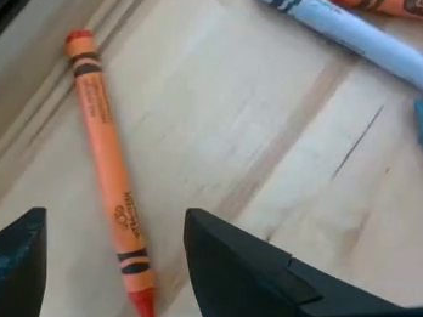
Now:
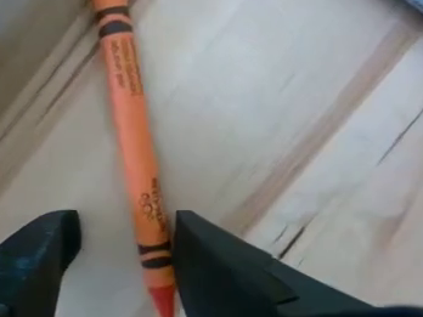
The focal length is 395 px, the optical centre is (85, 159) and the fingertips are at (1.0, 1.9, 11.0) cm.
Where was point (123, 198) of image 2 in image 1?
[100, 211]
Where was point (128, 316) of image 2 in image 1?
out of view
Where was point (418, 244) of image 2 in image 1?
[376, 250]
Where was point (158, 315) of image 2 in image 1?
out of view
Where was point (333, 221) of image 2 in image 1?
[296, 232]
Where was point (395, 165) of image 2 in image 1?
[348, 179]
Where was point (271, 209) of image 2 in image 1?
[236, 221]
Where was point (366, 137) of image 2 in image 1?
[317, 155]
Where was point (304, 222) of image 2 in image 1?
[268, 234]
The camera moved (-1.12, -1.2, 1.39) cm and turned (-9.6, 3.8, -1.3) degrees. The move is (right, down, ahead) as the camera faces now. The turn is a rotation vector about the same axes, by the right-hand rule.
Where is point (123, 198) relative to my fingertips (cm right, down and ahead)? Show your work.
In image 1: (100, 211)
Lens distortion: small
With the camera's turn undone = (100, 211) rotated by (9.6, -3.8, 1.3) degrees = (73, 145)
Shift in y = 145 - 198 = -53 px
Pixels from centre = 145 - 159 = -14 px
Depth = (focal length * move down - pixels from centre * move ahead) / shift = (395 * (-1.2) - (-14) * 1.39) / (-53) = (-474 - (-19.46)) / (-53) = -454.54 / (-53) = 8.6 cm
Right of the camera = (x - centre x) * depth / focal length = (123 - 85) * 8.6 / 395 = 0.8 cm
Down from the camera = (y - centre y) * depth / focal length = (198 - 159) * 8.6 / 395 = 0.8 cm
From the fingertips = (right, down, depth) - fingertips = (0.8, 0.8, 8.6) - (1.0, 1.9, 11.0) = (-0.2, -1.1, -2.4) cm
Would closing now pinch that exact spot? no
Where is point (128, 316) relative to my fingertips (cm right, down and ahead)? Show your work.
In image 1: out of view, so can't triangulate
Depth by eye ~ 9.2 cm
Right of the camera = (x - centre x) * depth / focal length = (128 - 85) * 9.2 / 395 = 1.0 cm
Down from the camera = (y - centre y) * depth / focal length = (316 - 159) * 9.2 / 395 = 3.7 cm
From the fingertips = (right, down, depth) - fingertips = (1.0, 3.7, 9.2) - (1.0, 1.9, 11.0) = (0.0, 1.8, -1.8) cm
Would closing now pinch that exact spot? maybe
